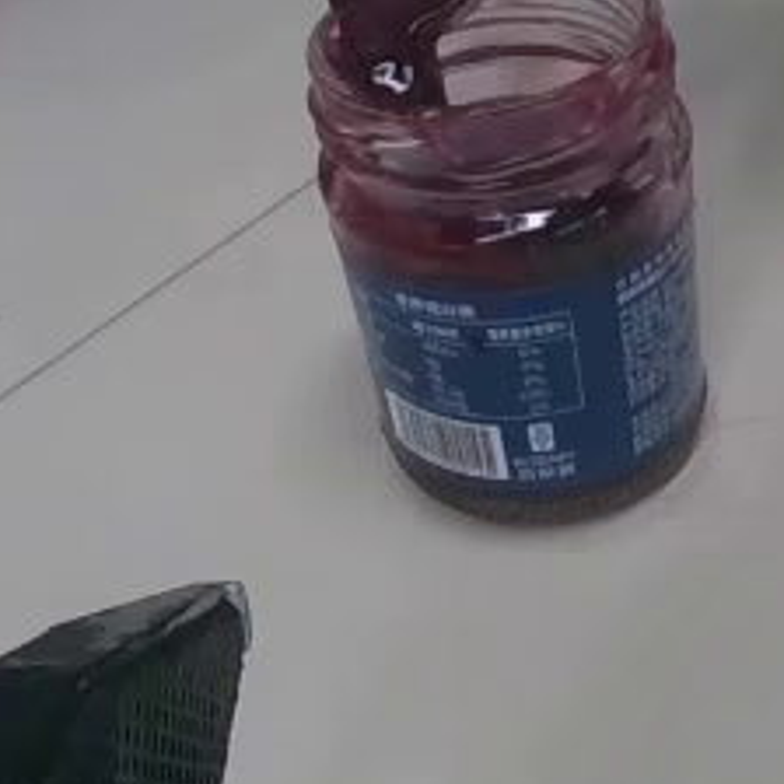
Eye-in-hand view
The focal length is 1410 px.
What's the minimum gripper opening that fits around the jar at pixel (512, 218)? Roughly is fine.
Approximately 5 cm
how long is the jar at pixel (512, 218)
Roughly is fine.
Approximately 8 cm
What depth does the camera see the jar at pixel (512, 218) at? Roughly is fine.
Approximately 20 cm
